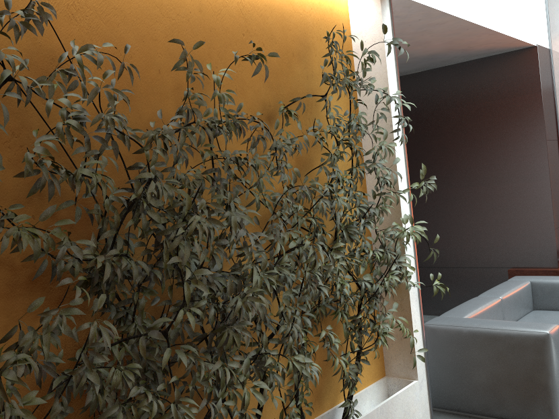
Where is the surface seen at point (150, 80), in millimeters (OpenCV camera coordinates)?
(-593, -594, 2754)

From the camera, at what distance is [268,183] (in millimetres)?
3318

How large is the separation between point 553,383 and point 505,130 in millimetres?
3466

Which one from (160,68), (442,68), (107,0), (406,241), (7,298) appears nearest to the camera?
(7,298)

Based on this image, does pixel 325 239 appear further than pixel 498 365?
No

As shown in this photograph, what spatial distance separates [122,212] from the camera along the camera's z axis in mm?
2370

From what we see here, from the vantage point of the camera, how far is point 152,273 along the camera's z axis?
7.72 feet

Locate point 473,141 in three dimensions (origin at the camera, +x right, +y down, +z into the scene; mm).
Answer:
(2237, -784, 6810)

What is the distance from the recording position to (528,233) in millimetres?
6501

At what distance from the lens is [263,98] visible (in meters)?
3.33

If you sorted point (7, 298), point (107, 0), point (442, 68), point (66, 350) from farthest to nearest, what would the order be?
point (442, 68) → point (107, 0) → point (66, 350) → point (7, 298)

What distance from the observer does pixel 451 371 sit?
4264mm

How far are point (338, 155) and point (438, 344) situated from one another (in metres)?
1.79

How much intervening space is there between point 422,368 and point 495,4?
346 centimetres

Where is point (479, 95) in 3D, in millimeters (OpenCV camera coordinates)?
(2277, -1303, 6712)

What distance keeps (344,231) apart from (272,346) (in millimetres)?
755

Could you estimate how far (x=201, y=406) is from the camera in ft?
7.69

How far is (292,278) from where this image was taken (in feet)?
9.67

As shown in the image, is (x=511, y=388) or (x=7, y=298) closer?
(x=7, y=298)

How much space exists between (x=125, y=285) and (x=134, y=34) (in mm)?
1128

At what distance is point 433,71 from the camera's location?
23.1 feet

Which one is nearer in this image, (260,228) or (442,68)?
(260,228)

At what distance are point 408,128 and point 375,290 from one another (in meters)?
4.24
